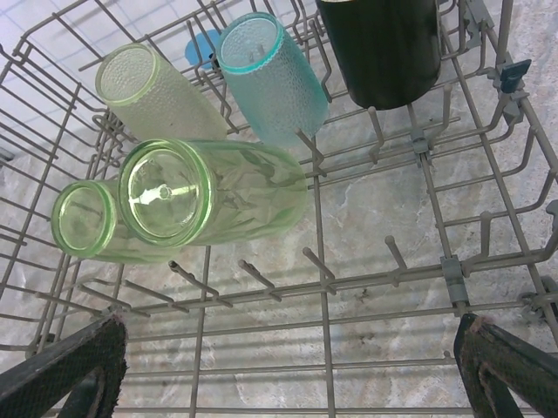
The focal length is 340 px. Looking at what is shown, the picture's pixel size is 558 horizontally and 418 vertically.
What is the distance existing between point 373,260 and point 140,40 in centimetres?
43.5

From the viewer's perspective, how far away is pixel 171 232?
0.600 feet

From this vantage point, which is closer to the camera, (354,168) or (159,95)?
(159,95)

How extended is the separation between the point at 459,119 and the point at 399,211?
0.338 feet

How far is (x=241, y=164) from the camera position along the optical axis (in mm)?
212

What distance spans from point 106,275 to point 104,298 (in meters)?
0.05

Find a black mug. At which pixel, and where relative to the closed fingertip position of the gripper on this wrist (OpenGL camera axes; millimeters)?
[379, 48], offset (64, 145, -137)

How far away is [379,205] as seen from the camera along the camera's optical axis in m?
0.30

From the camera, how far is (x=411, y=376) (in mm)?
233

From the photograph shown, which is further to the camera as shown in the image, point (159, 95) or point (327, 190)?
point (327, 190)

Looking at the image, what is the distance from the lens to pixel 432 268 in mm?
235

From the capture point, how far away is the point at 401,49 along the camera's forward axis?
0.764 feet

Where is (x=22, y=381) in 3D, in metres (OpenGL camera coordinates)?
(-0.046, -0.031, -0.060)

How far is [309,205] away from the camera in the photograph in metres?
0.33

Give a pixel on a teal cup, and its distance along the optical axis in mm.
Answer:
(270, 78), 250 mm

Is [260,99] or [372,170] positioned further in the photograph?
[372,170]

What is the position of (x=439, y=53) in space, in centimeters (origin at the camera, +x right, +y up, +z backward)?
(12.3, 12.1, -26.3)

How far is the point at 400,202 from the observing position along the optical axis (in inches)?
11.57

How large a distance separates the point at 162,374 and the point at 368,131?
0.30 meters
